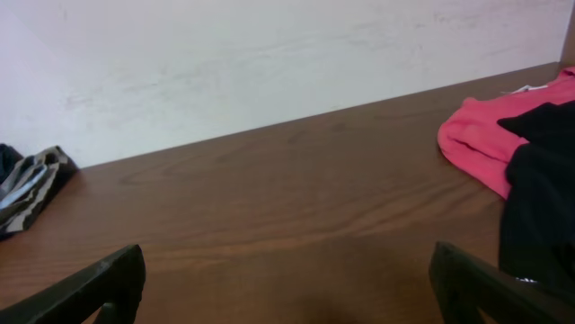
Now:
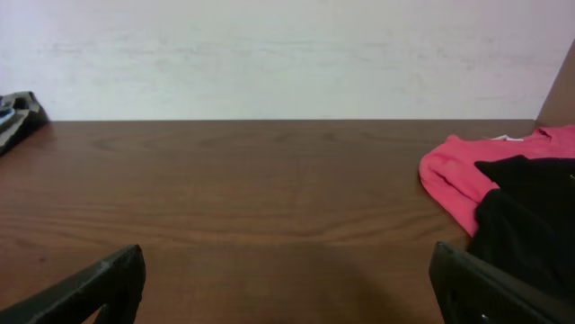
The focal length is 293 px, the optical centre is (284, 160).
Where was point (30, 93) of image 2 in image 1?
[57, 147]
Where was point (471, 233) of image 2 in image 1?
[504, 195]
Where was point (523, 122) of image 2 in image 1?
[545, 67]
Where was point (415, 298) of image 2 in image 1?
hidden
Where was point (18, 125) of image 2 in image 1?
[52, 179]
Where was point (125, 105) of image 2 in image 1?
[141, 140]
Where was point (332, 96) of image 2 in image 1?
[336, 87]
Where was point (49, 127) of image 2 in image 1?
[80, 174]
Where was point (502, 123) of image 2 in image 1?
[521, 74]
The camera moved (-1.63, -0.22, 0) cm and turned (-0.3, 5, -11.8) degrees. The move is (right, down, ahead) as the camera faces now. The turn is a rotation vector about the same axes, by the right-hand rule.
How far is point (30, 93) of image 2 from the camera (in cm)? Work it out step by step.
Match in image 1: (57, 147)
Lens distortion: small
Corrected for the turn = (57, 147) rotated by (0.3, -5, 11.8) degrees = (21, 92)
Disparity in x = 21 - 30 = -9 px, too small to triangulate
Depth ~ 57.9 cm
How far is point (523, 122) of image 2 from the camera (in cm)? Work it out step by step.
Match in image 1: (545, 67)
Lens distortion: small
Corrected for the turn = (545, 67) rotated by (0.3, -5, 11.8) degrees = (515, 121)
Disparity in x = 515 - 523 = -8 px, too small to triangulate
Depth ~ 60.2 cm
